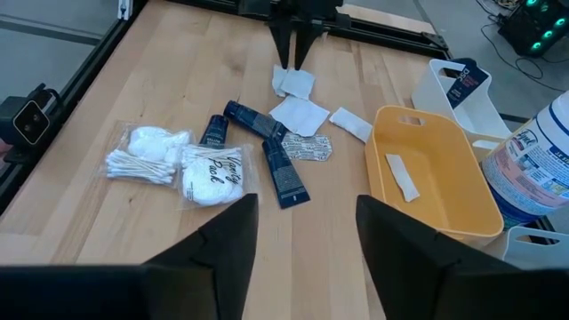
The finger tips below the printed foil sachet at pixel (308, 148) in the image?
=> Yes.
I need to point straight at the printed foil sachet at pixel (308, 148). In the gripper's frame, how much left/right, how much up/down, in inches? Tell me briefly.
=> Move 1.1 inches right and 3.6 inches down.
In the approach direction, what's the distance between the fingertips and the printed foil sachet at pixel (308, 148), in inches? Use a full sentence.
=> Ignoring sideways offset, the printed foil sachet at pixel (308, 148) is ahead of the fingertips along the tool axis by 13.5 inches.
